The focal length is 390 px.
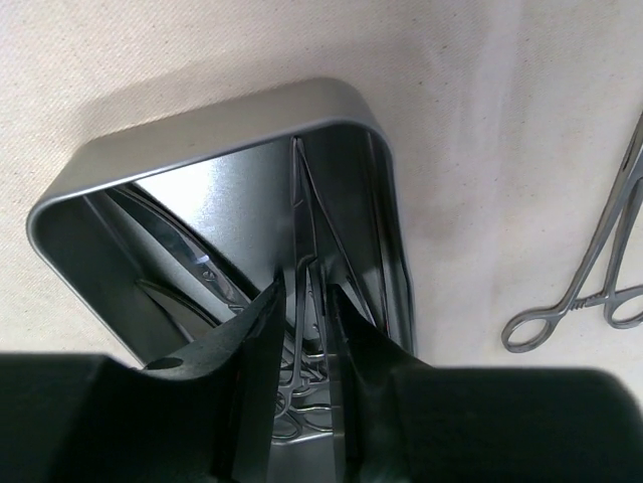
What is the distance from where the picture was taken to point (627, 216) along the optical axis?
5.75 inches

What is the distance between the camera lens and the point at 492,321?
0.178 m

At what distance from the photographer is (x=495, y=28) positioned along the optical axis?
9.9 cm

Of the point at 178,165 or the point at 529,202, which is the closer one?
the point at 178,165

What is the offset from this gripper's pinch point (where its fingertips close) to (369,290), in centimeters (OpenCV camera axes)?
(2.5, 0.1, 0.8)

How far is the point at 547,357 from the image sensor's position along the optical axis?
205 millimetres

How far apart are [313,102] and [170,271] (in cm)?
8.0

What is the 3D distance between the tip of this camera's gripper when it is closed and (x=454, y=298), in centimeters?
6.4

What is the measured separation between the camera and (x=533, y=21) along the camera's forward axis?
3.89 inches

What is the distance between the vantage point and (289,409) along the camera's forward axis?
203 millimetres

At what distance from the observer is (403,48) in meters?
0.099

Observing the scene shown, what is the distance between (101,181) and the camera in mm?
85

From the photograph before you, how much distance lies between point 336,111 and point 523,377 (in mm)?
73

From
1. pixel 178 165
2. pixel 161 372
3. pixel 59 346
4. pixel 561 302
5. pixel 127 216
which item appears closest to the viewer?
pixel 161 372

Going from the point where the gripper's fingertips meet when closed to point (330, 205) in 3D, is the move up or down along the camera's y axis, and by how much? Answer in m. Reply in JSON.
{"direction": "up", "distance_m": 0.030}

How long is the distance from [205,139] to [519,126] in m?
0.091

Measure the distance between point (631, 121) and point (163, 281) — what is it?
0.162 m

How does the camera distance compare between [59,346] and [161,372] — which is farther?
[59,346]

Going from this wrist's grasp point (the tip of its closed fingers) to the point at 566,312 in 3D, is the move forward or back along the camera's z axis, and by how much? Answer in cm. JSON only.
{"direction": "forward", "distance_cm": 2.8}

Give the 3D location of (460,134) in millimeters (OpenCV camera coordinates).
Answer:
(42, -33, 116)

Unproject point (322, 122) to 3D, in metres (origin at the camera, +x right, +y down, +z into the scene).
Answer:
(0.000, -0.027, 0.089)

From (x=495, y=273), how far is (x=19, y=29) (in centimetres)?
16.6

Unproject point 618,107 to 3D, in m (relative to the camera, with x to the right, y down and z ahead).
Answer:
(0.090, -0.041, 0.117)

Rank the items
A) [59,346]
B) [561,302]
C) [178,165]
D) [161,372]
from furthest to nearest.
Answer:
[561,302], [59,346], [178,165], [161,372]

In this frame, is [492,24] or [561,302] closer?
[492,24]

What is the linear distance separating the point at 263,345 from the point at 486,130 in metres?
0.090

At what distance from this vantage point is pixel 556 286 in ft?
0.551
